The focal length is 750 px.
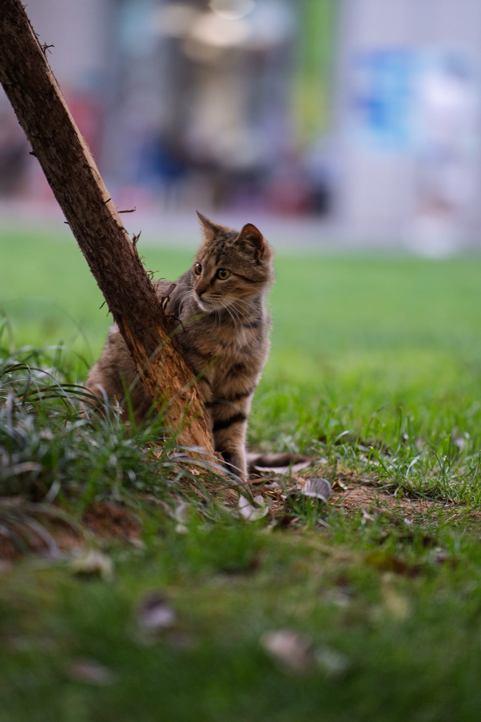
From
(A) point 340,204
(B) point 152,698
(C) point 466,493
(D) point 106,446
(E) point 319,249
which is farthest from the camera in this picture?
(A) point 340,204

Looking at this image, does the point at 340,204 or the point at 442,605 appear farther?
the point at 340,204

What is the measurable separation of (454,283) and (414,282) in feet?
1.92

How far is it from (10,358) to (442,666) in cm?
232

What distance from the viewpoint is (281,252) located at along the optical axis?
541 inches

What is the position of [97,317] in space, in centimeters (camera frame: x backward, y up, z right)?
(-725, 42, -139)

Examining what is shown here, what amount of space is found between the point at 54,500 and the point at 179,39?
847 inches

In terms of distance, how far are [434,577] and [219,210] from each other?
754 inches

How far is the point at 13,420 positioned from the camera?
250 cm

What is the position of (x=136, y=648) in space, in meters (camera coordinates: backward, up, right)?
(-1.67, -0.64, -0.23)

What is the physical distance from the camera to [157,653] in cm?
165

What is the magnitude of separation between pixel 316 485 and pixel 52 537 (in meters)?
1.19

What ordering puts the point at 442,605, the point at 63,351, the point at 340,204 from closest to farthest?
the point at 442,605 < the point at 63,351 < the point at 340,204

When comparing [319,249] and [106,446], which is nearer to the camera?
[106,446]

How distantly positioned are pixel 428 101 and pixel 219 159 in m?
5.88

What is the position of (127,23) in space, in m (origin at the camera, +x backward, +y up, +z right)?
(-20.86, 9.42, -3.16)

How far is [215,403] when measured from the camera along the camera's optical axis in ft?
11.8

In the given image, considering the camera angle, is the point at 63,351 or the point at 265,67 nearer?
the point at 63,351

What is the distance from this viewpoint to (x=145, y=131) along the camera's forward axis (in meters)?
21.0

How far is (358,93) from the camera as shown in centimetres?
1920

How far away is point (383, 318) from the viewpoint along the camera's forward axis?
28.2 feet

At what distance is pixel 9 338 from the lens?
14.5 ft

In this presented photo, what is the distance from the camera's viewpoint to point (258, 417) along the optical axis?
4270mm
